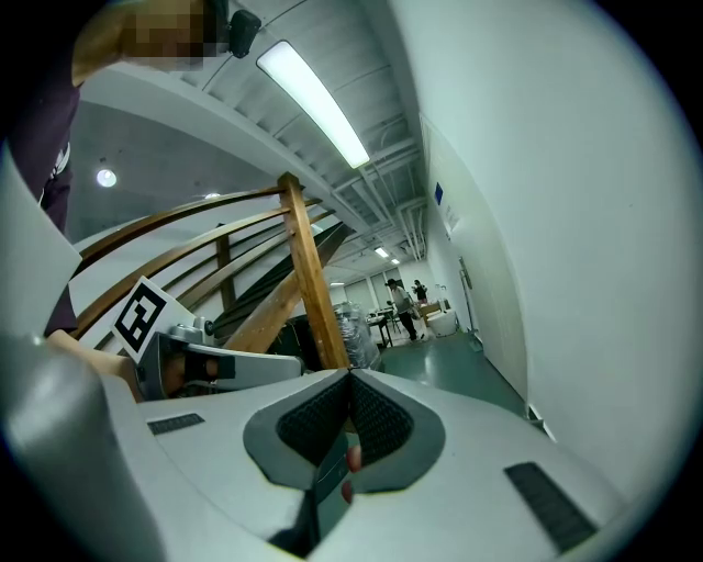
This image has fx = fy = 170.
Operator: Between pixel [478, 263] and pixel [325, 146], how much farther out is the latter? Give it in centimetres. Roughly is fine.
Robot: 29 centimeters
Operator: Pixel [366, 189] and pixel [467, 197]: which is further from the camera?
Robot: pixel [366, 189]
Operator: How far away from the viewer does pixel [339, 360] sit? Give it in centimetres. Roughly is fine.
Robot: 119 centimeters
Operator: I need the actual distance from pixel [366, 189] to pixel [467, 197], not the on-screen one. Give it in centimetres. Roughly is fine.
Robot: 143 centimeters
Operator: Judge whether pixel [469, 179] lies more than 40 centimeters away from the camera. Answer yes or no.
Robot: yes
